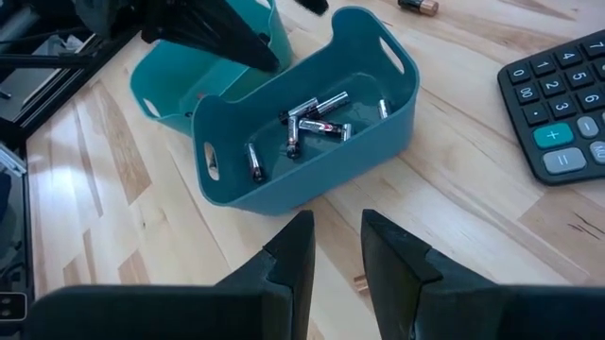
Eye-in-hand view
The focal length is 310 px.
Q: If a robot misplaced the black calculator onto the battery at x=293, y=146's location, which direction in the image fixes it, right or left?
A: right
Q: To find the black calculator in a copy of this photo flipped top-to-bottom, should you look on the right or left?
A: right
